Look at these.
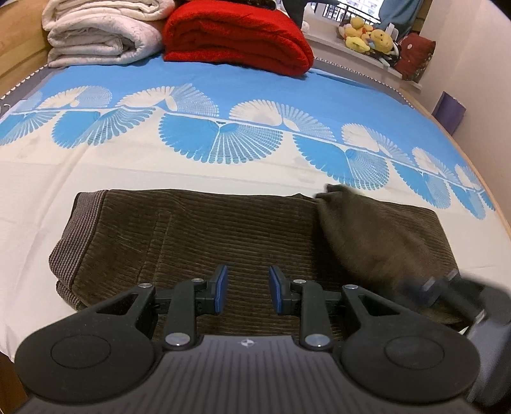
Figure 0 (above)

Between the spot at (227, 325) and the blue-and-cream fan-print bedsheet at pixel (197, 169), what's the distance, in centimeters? approx 26.1 centimeters
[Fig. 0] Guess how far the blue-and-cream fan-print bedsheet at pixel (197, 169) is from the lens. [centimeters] Close to 39.4 centimeters.
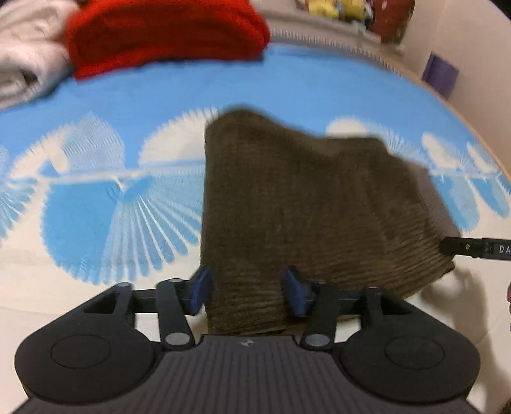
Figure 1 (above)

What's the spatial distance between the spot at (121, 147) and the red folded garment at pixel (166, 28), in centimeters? Looks like 38.5 centimeters.
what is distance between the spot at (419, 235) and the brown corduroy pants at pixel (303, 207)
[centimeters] About 13.6 centimeters, straight-line.
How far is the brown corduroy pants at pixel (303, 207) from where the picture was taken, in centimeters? Approximately 21.3 centimeters.
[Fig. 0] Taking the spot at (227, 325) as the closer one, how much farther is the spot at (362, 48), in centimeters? About 81.0 centimeters further away.
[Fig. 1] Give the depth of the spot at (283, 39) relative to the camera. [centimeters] I'd say 79.4 centimeters.
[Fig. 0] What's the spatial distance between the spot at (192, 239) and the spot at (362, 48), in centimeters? Approximately 148.7 centimeters.
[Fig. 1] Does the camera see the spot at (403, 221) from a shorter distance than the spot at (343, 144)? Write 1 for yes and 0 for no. 1
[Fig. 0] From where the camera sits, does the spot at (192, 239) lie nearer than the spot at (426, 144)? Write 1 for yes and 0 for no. 1
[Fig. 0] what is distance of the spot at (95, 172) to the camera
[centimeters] Approximately 33.7 centimeters.
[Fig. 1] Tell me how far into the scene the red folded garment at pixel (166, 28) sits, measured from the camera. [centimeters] Maybe 42.8 centimeters.
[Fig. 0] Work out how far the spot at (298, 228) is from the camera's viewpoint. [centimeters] It's 32.6 centimeters away.
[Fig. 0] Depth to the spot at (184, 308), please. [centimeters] Its depth is about 7.7 centimeters.
